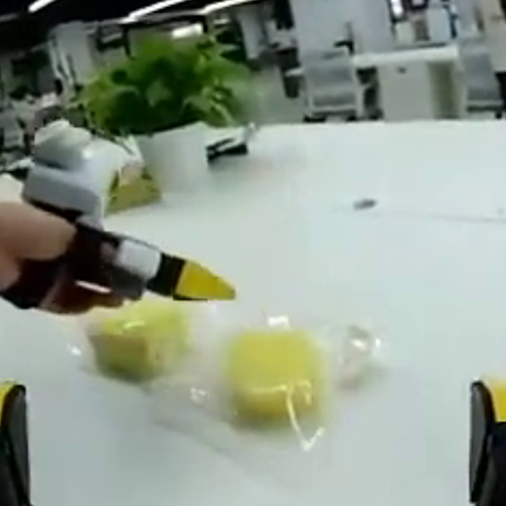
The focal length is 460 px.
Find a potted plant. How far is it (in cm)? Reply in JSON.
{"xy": [178, 87], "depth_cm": 89.3}
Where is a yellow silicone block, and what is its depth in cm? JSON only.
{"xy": [273, 368], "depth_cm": 32.6}
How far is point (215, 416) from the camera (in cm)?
33.4
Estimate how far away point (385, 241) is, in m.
0.56
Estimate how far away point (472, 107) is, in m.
2.86
